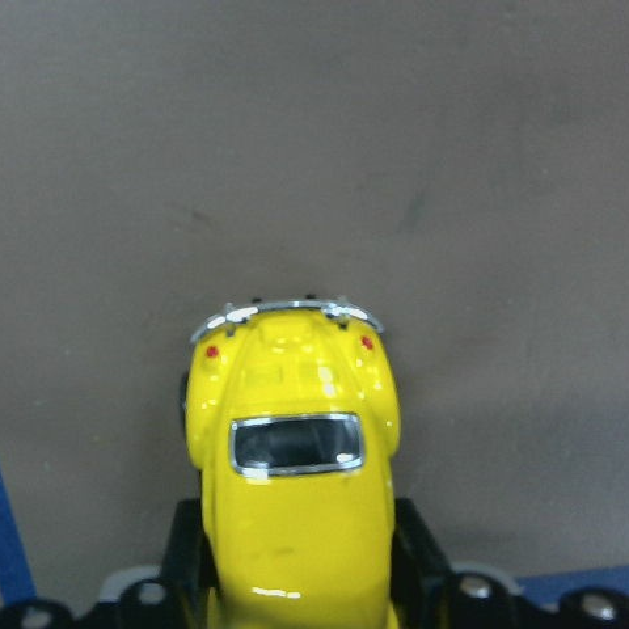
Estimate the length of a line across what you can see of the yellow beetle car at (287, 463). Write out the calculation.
Real size ≈ 4.1 cm
Edges: (194, 463), (388, 463)
Size in pixels = 388 - 194 = 194 px
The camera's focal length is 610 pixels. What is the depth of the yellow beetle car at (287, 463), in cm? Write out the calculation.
Distance from the camera = focal length · real size / size in pixels = 610 · 4.1 / 194 = 12.9 cm
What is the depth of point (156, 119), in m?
0.133
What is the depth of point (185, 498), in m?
0.160
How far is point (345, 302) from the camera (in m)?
0.142
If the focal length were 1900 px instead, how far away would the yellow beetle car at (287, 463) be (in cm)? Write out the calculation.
Distance from the camera = focal length · real size / size in pixels = 1900 · 4.1 / 194 = 40.2 cm
